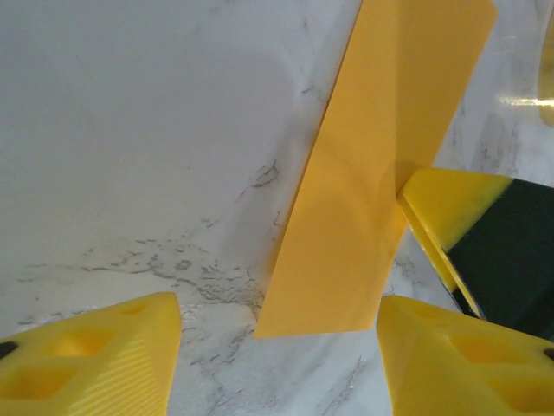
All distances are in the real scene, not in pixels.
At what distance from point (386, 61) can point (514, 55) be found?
0.15 m

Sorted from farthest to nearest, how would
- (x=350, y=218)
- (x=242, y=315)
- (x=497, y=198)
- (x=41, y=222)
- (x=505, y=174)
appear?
1. (x=505, y=174)
2. (x=350, y=218)
3. (x=242, y=315)
4. (x=497, y=198)
5. (x=41, y=222)

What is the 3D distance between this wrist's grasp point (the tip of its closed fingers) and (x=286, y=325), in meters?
0.07

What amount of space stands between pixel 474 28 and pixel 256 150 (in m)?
0.16

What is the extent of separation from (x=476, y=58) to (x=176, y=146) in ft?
0.64

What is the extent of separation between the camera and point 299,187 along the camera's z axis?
142mm

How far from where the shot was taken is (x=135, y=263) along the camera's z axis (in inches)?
4.22

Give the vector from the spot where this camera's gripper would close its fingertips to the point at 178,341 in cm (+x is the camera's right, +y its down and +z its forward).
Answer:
(-2.8, 0.8, 0.0)

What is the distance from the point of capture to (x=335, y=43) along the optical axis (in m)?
0.13

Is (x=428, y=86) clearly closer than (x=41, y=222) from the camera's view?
No

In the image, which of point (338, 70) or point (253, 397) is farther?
point (253, 397)

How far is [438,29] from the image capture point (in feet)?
0.56

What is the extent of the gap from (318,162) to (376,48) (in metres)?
0.06

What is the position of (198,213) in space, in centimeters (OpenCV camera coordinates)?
(-2.7, 0.2, 11.6)

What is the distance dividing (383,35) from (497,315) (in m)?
0.12

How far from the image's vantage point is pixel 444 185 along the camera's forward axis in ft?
0.45

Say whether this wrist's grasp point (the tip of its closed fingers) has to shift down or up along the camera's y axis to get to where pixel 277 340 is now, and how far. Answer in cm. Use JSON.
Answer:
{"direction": "down", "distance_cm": 3.4}

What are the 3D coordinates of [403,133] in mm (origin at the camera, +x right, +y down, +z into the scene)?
(67, -38, 177)

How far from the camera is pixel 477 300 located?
0.12 meters

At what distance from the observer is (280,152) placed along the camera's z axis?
5.14 inches

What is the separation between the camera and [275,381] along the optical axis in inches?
6.67

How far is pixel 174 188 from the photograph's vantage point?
108 mm

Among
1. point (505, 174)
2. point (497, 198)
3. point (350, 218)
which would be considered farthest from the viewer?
point (505, 174)

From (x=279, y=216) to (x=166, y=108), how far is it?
62 millimetres

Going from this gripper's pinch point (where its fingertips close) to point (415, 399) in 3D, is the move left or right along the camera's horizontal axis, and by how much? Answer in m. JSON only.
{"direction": "right", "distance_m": 0.028}

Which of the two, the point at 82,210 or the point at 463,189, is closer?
the point at 82,210

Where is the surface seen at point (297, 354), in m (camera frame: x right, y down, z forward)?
(0.011, 0.076, 0.174)
